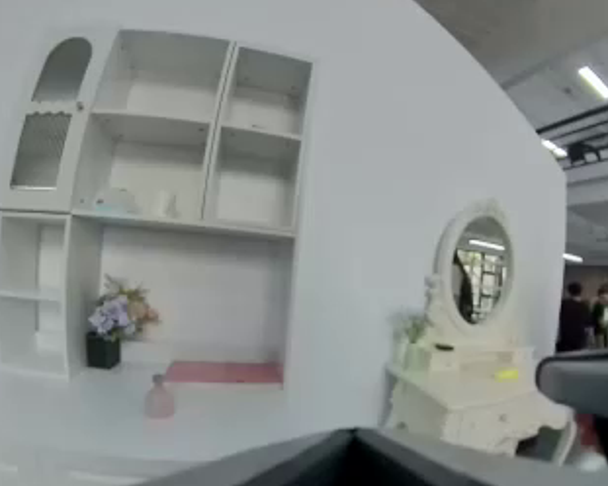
[request] Between the small pink container located at column 159, row 397 and the point at column 147, row 229, which is nearer the lens?
[reply] small pink container located at column 159, row 397
[request] Is the point at column 272, row 328 or the point at column 247, row 373 the nearer one?
[reply] point at column 247, row 373
[request] What's the straight distance from the small pink container located at column 159, row 397 over to the point at column 100, row 217? (Unit: centimeters) Number only.
[reply] 55.0
[request] Checking: how far is the point at column 247, row 373 from the point at column 147, row 229? (Unit: centimeters) Number only.
[reply] 64.8
